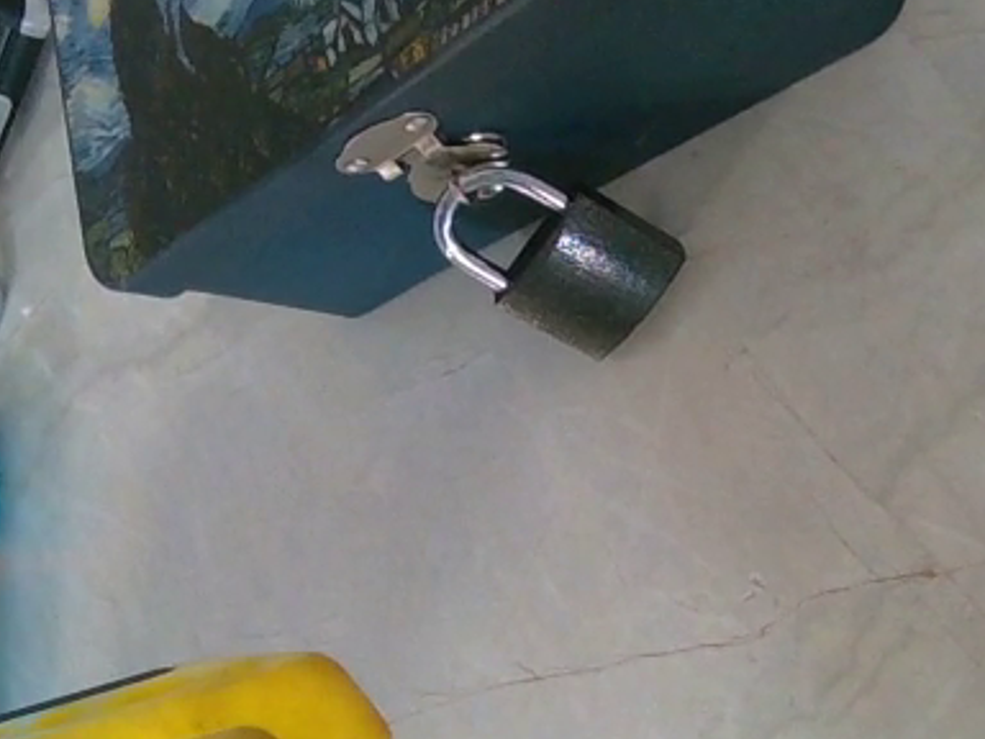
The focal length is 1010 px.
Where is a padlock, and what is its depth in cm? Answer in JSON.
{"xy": [593, 268], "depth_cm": 21.0}
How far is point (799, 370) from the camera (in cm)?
20.5
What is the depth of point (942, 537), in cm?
18.7
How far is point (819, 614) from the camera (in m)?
0.201
